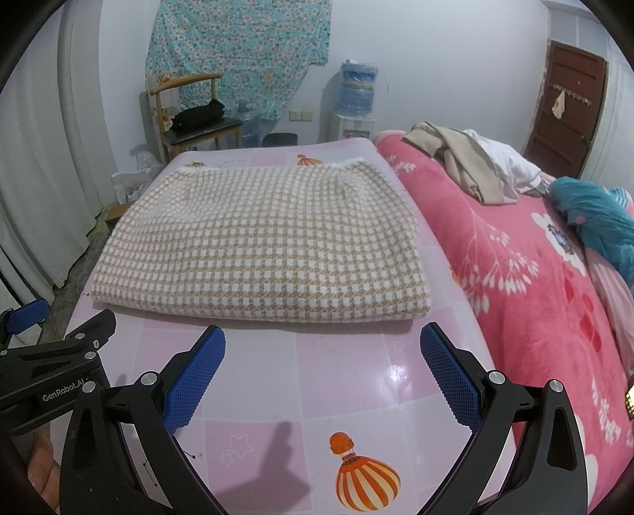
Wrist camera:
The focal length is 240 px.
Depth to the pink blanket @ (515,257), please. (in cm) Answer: Approx. 30 centimetres.
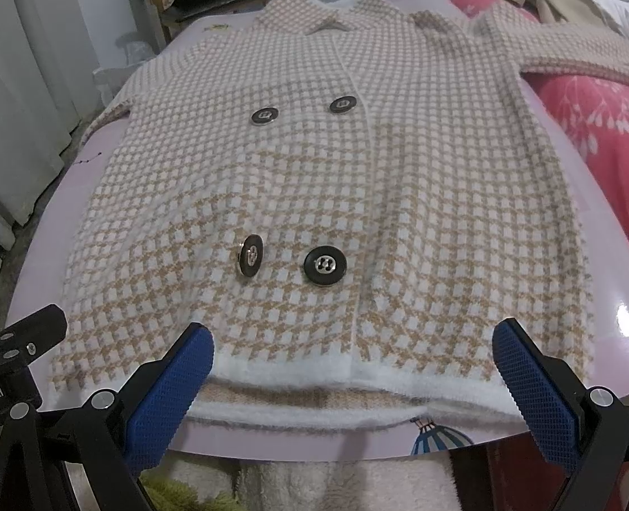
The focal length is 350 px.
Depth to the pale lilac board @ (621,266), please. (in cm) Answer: Approx. 18 centimetres.
